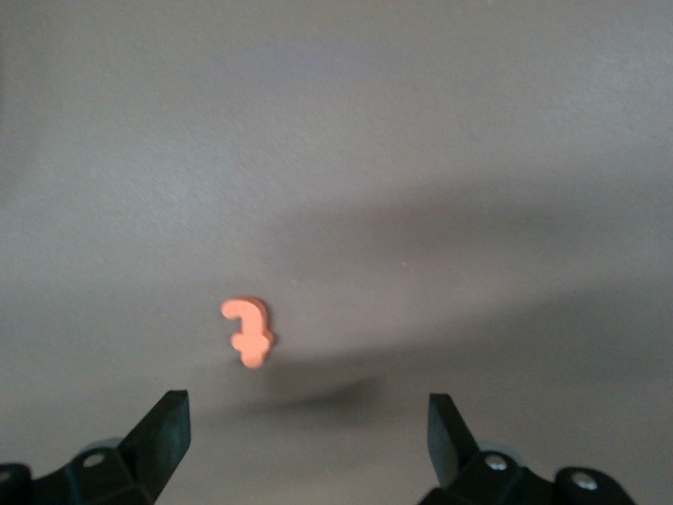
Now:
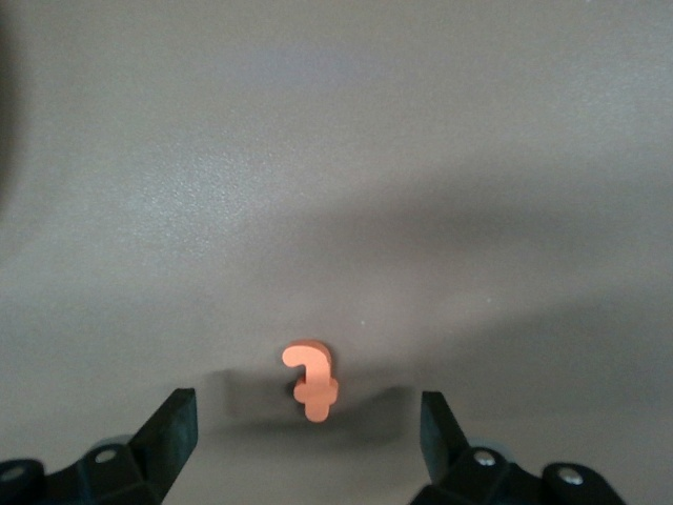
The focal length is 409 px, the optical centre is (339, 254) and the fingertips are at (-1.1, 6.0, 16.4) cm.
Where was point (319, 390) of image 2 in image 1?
[252, 340]
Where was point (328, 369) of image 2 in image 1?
[261, 322]
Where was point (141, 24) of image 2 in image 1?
[114, 23]
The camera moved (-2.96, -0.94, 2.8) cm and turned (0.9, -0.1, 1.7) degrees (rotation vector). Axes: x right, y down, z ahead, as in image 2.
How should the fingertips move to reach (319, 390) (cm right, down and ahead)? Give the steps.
Match in image 1: (252, 340)
Lens distortion: small
Without the rotation = (252, 340) rotated by (-0.9, 0.1, -1.7) degrees = (255, 349)
Parallax in x = 255 - 319 = -64 px
Pixels from centre = 255 - 339 = -84 px
Depth = (focal length * move right - pixels from centre * move ahead) / parallax = (409 * (-2.96) - (-84) * 2.8) / (-64) = (-1210.64 - (-235.2)) / (-64) = -975.44 / (-64) = 15.2 cm
Right of the camera = (x - centre x) * depth / focal length = (319 - 339) * 15.2 / 409 = -0.7 cm
Down from the camera = (y - centre y) * depth / focal length = (390 - 254) * 15.2 / 409 = 5.1 cm
Offset = (right, down, depth) - fingertips = (-0.7, 5.1, 15.2) - (-1.1, 6.0, 16.4) = (0.4, -0.9, -1.2) cm
Between the fingers? yes
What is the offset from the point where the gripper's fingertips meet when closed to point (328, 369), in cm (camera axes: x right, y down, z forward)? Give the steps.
Match in image 1: (261, 322)
Lens distortion: small
Without the rotation = (261, 322) rotated by (-0.9, 0.1, -1.7) degrees = (264, 331)
Parallax in x = 264 - 328 = -64 px
Pixels from centre = 264 - 339 = -75 px
Depth = (focal length * move right - pixels from centre * move ahead) / parallax = (409 * (-2.96) - (-75) * 2.8) / (-64) = (-1210.64 - (-210)) / (-64) = -1000.64 / (-64) = 15.6 cm
Right of the camera = (x - centre x) * depth / focal length = (328 - 339) * 15.6 / 409 = -0.4 cm
Down from the camera = (y - centre y) * depth / focal length = (369 - 254) * 15.6 / 409 = 4.4 cm
Offset = (right, down, depth) - fingertips = (-0.4, 4.4, 15.6) - (-1.1, 6.0, 16.4) = (0.7, -1.6, -0.8) cm
Between the fingers? maybe
